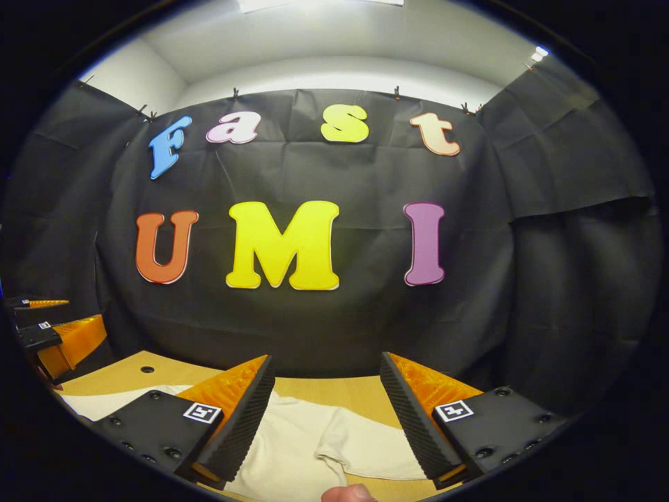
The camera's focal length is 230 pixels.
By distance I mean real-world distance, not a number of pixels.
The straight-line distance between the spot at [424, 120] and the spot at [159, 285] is 134.1 centimetres.
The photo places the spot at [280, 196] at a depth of 69.9 centimetres.
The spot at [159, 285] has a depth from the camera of 61.8 centimetres.
